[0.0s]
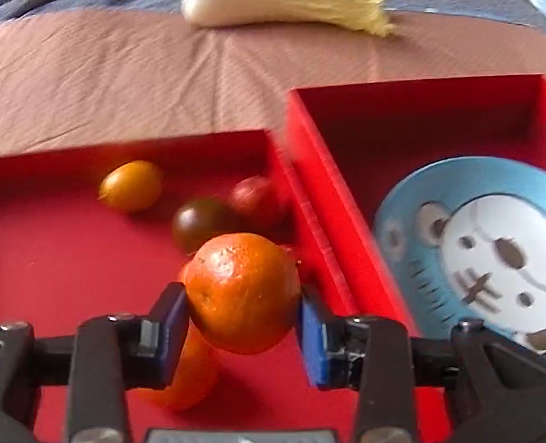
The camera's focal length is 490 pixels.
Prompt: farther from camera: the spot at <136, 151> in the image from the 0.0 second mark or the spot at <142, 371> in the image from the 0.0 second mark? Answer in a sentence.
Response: Comparing the spot at <136, 151> in the image from the 0.0 second mark with the spot at <142, 371> in the image from the 0.0 second mark, the object at greater depth is the spot at <136, 151> in the image from the 0.0 second mark.

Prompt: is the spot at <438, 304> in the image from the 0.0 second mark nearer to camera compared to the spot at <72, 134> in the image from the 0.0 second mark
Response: yes

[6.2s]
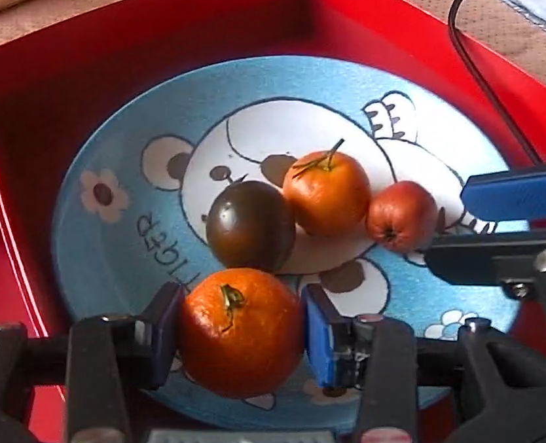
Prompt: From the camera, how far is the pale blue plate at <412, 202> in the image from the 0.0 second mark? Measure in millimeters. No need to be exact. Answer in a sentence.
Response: The pale blue plate at <412, 202> in the image from the 0.0 second mark lies at roughly 313 millimetres from the camera.

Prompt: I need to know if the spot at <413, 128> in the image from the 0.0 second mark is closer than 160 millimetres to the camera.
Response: no

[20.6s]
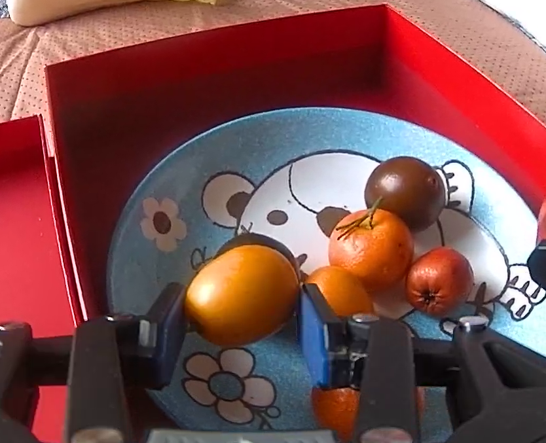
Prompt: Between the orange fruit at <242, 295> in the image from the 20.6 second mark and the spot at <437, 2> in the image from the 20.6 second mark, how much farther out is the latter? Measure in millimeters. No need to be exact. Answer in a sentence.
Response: The range offset of the spot at <437, 2> in the image from the 20.6 second mark beyond the orange fruit at <242, 295> in the image from the 20.6 second mark is 320 millimetres.

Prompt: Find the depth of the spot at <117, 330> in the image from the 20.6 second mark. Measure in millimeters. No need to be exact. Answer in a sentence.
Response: Relative to the camera, the spot at <117, 330> in the image from the 20.6 second mark sits at a depth of 109 millimetres.

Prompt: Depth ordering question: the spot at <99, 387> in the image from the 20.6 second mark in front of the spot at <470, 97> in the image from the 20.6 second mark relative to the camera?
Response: yes

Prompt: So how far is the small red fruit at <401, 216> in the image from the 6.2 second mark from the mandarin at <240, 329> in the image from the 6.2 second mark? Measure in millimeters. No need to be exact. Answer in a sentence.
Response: The real-world distance between the small red fruit at <401, 216> in the image from the 6.2 second mark and the mandarin at <240, 329> in the image from the 6.2 second mark is approximately 95 millimetres.

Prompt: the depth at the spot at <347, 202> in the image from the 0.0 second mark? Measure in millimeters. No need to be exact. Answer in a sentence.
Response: The distance between the lens and the spot at <347, 202> in the image from the 0.0 second mark is 251 millimetres.

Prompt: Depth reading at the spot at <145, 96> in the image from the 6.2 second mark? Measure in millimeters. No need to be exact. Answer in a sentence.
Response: The estimated depth of the spot at <145, 96> in the image from the 6.2 second mark from the camera is 242 millimetres.

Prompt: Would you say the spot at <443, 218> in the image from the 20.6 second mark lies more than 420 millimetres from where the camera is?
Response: no

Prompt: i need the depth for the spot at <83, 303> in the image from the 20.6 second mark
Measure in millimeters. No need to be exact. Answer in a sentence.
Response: By my estimate, the spot at <83, 303> in the image from the 20.6 second mark is 149 millimetres from the camera.

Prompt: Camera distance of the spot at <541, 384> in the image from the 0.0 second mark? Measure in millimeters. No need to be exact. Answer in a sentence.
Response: The camera sees the spot at <541, 384> in the image from the 0.0 second mark at a depth of 79 millimetres.

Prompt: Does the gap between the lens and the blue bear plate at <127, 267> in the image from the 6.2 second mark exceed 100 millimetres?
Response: yes

